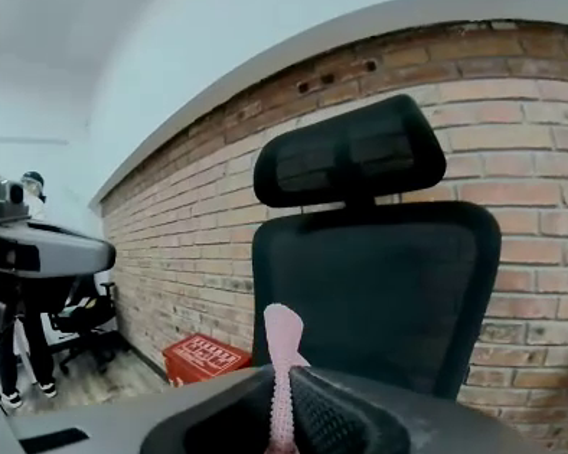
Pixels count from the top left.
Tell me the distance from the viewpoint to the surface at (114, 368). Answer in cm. 128.9 cm
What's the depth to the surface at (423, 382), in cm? 28.0 cm
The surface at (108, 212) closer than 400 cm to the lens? yes
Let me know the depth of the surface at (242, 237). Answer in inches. 29.6 in
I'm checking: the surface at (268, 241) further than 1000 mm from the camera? no
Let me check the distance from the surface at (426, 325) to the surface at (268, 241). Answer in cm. 40.6 cm
